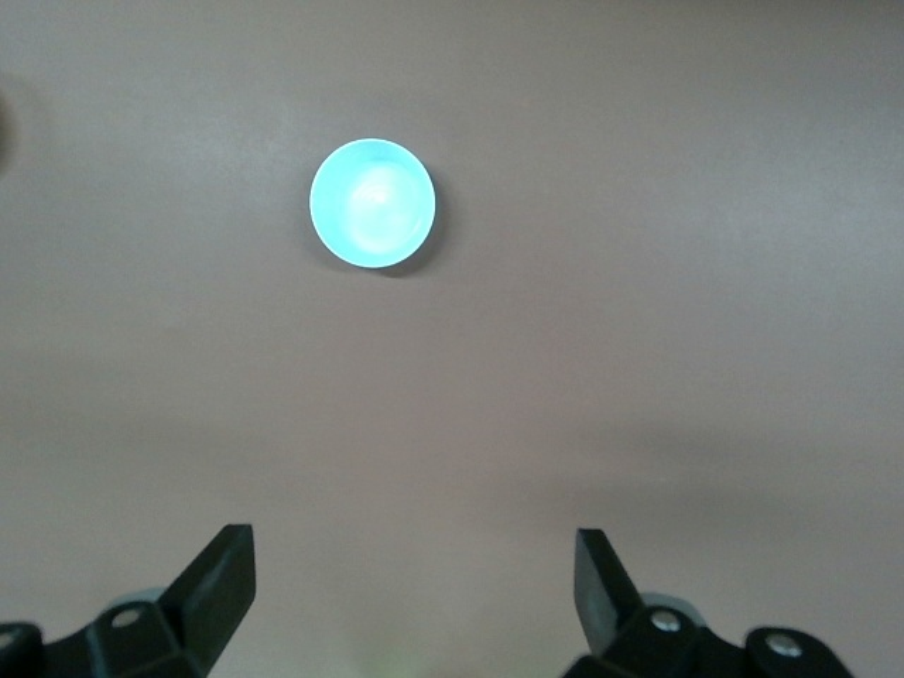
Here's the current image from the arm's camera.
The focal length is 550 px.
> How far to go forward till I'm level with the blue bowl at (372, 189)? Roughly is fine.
Around 0.41 meters.
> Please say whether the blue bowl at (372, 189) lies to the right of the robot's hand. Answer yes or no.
No.
